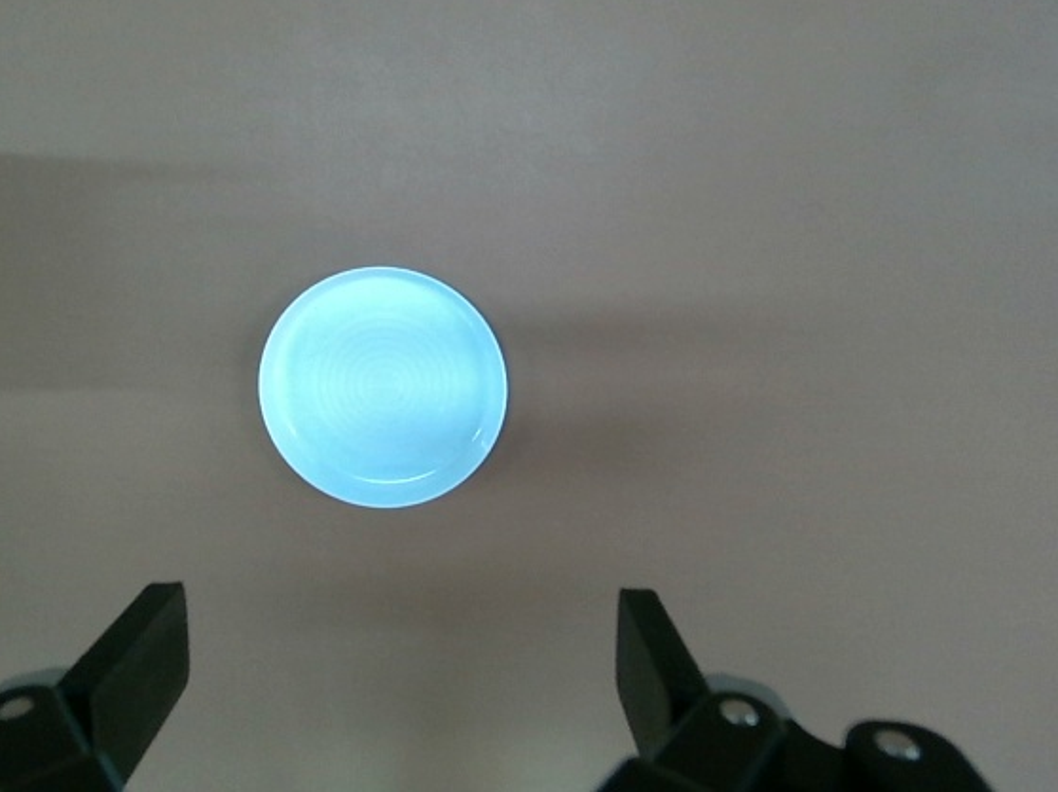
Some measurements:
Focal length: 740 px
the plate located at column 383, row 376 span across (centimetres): 18.7
